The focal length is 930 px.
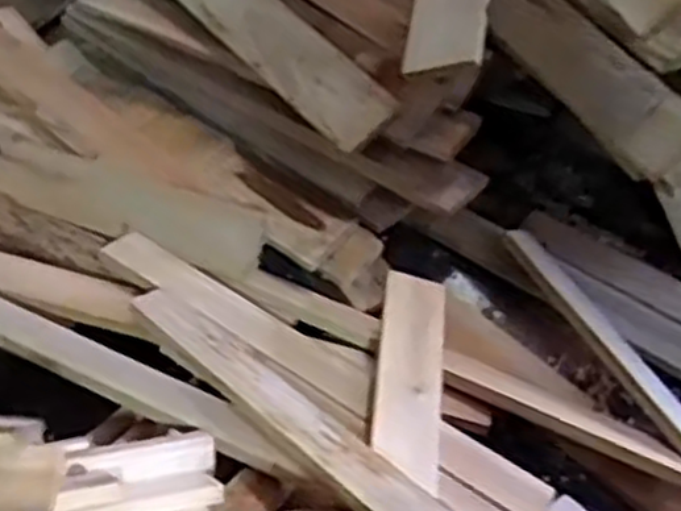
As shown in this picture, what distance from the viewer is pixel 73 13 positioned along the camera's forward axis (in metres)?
1.143

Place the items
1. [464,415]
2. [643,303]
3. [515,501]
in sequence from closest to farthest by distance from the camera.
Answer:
1. [515,501]
2. [464,415]
3. [643,303]

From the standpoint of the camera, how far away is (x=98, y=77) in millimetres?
1128

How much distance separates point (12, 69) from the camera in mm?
1128

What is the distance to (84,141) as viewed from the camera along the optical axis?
1.033 meters

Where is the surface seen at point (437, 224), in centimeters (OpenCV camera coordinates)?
(10.5, -3.2, 100.2)

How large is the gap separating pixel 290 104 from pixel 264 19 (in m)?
0.116

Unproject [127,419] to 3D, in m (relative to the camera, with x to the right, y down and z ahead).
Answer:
(-0.180, 0.139, 0.779)

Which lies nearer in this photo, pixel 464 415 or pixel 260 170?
pixel 464 415

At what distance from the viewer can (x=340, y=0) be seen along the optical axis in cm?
104.4

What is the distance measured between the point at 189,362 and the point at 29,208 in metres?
0.308

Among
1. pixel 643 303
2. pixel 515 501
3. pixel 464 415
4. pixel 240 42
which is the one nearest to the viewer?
pixel 515 501

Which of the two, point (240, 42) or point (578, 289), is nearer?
point (578, 289)

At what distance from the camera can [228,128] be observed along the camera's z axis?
43.00 inches

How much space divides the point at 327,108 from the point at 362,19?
0.393 feet

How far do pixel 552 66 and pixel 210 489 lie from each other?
548 millimetres

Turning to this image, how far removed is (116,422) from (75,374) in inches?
2.13

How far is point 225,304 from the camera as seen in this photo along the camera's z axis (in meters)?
0.864

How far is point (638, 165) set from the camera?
90.5cm

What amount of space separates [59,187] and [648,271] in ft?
2.049

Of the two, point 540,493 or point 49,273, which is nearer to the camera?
point 540,493

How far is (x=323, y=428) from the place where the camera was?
714mm

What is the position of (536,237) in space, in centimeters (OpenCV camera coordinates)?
(20.8, -1.8, 98.5)
